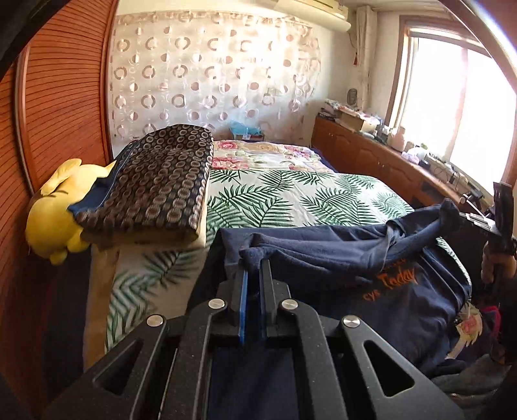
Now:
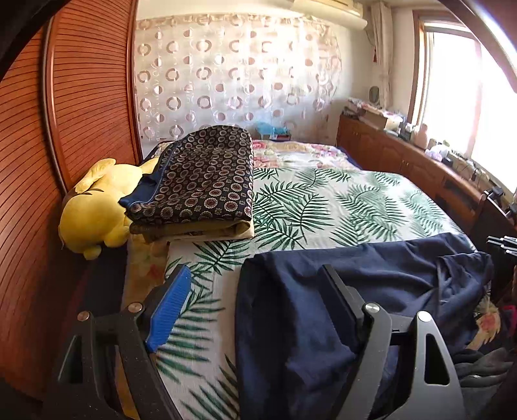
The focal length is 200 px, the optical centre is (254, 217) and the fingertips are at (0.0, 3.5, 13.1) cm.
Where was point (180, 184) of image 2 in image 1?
[130, 189]
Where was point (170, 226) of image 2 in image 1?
[116, 235]
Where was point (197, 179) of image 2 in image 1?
[147, 184]
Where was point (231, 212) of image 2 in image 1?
[173, 222]
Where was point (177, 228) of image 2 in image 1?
[123, 237]
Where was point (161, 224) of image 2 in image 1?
[107, 232]
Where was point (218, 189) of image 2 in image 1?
[164, 195]
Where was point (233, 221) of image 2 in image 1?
[178, 231]
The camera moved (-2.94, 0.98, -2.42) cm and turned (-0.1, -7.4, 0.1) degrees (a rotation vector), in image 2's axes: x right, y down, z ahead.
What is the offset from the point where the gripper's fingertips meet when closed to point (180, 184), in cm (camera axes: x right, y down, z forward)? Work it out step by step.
In image 1: (130, 189)
Lens distortion: too large to triangulate
Estimated depth ~ 27.5 cm
Right of the camera ~ -10.8 cm
Down from the camera ~ -4.7 cm
From the fingertips = (right, down, depth) - fingertips = (-10.8, -4.7, 27.5) - (0.0, 3.5, 13.1) = (-10.8, -8.2, 14.4) cm
If I closed now, would that point be between the fingertips? no
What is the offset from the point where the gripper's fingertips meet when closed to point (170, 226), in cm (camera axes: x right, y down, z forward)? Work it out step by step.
In image 1: (116, 235)
Lens distortion: too large to triangulate
Estimated depth ~ 23.7 cm
Right of the camera ~ -10.6 cm
Down from the camera ~ 1.2 cm
From the fingertips = (right, down, depth) - fingertips = (-10.6, 1.2, 23.7) - (0.0, 3.5, 13.1) = (-10.6, -2.3, 10.6) cm
If I closed now, would that point be between the fingertips? no
